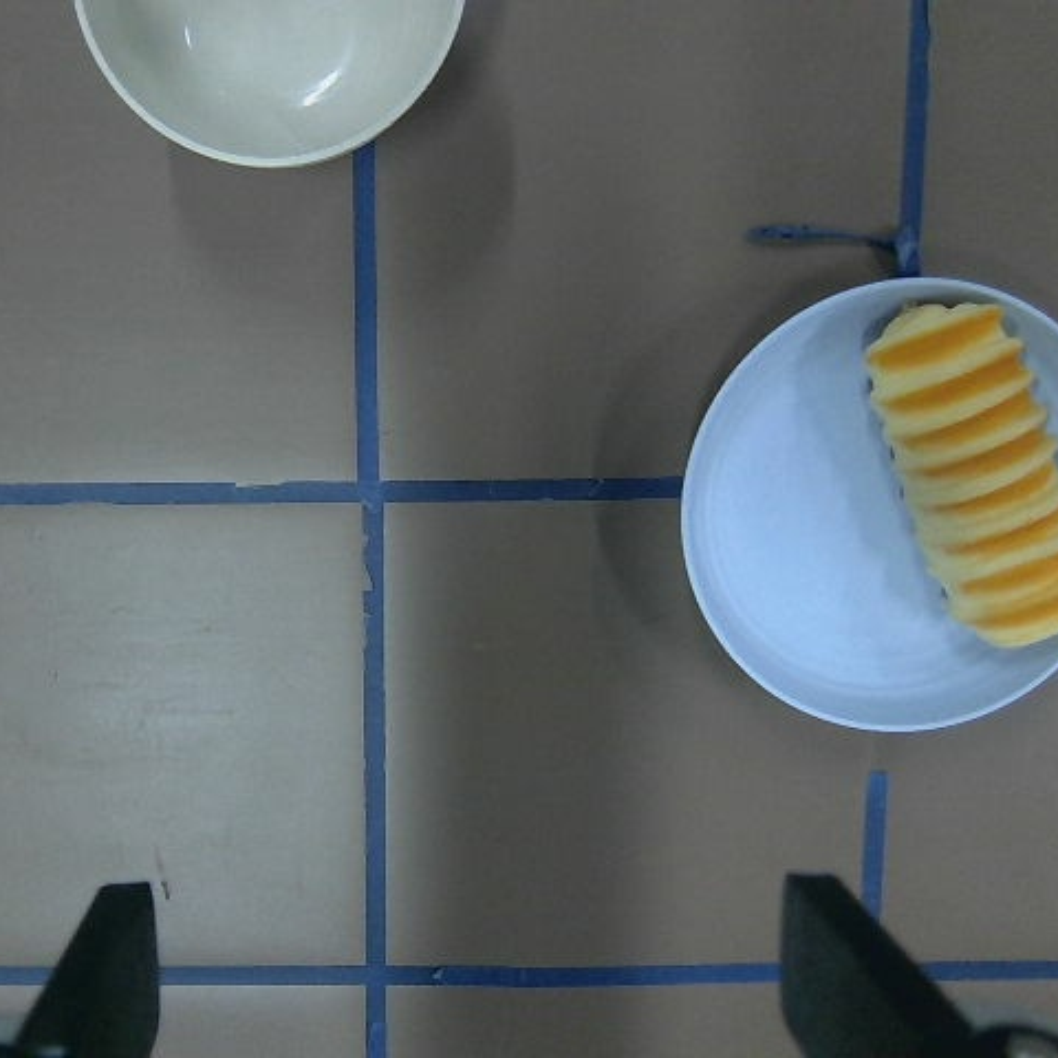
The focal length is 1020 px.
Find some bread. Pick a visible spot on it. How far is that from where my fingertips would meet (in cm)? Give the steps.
Where the fingertips would meet: pixel (461, 898), depth ≈ 16.0 cm
Bread: pixel (990, 497), depth ≈ 42.5 cm
Ahead = object depth − fingertip depth = 42.5 − 16.0 = 26.5 cm
Right of the fingertips ≈ 24.0 cm
Down from the fingertips ≈ -7.1 cm
Distance = √(ahead² + right² + down²) = √(26.5² + 24.0² + (-7.1)²) = 36.5 cm
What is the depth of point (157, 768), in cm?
49.1
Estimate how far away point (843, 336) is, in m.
0.45
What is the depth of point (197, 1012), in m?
0.51
